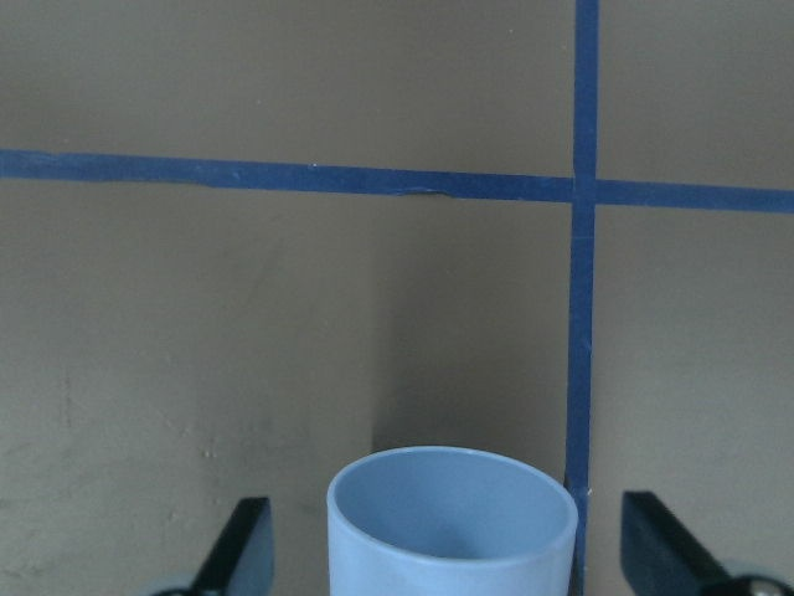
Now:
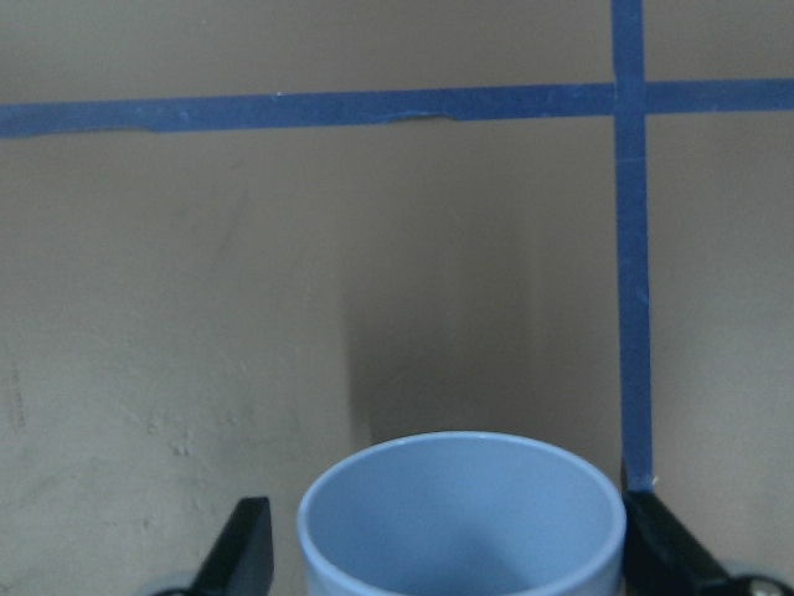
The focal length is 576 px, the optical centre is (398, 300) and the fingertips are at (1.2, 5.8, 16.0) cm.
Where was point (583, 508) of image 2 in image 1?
[537, 509]
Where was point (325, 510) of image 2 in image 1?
[345, 497]
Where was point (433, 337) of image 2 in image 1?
[423, 368]
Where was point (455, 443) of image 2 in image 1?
[440, 455]
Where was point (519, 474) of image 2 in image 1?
[489, 481]
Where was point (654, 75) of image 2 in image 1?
[603, 174]
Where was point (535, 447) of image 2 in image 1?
[502, 461]
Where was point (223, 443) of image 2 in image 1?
[244, 449]
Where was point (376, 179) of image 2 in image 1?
[387, 239]
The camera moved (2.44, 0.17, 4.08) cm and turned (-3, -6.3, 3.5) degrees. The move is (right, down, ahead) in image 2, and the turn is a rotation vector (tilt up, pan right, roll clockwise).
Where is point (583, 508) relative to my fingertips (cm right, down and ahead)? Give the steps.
Same point in image 1: (537, 509)
Lens distortion: small
With the camera's turn undone = (537, 509) rotated by (3, 6.3, -3.5) degrees = (615, 471)
Parallax in y = 471 - 508 = -37 px
Pixels from centre = 471 - 300 = 171 px
Depth = (focal length · move down - pixels from centre · move ahead) / parallax = (576 · 0.17 - 171 · 4.08) / (-37) = (97.92 - 697.68) / (-37) = -599.76 / (-37) = 16.2 cm
Right of the camera = (x - centre x) · depth / focal length = (583 - 398) · 16.2 / 576 = 5.2 cm
Down from the camera = (y - centre y) · depth / focal length = (508 - 300) · 16.2 / 576 = 5.8 cm
Offset = (right, down, depth) - fingertips = (5.2, 5.8, 16.2) - (1.2, 5.8, 16.0) = (4.0, 0.0, 0.2) cm
Between the fingers? maybe
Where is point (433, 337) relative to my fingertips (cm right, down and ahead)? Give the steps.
Same point in image 1: (423, 368)
Lens distortion: small
With the camera's turn undone = (423, 368) rotated by (3, 6.3, -3.5) degrees = (490, 335)
Parallax in x = 490 - 433 = 57 px
Pixels from centre = 490 - 398 = 92 px
Depth = (focal length · move right - pixels from centre · move ahead) / parallax = (576 · 2.44 - 92 · 4.08) / 57 = (1405.44 - 375.36) / 57 = 1030.08 / 57 = 18.1 cm
Right of the camera = (x - centre x) · depth / focal length = (433 - 398) · 18.1 / 576 = 1.1 cm
Down from the camera = (y - centre y) · depth / focal length = (337 - 300) · 18.1 / 576 = 1.2 cm
Offset = (right, down, depth) - fingertips = (1.1, 1.2, 18.1) - (1.2, 5.8, 16.0) = (-0.1, -4.6, 2.1) cm
Between the fingers? no
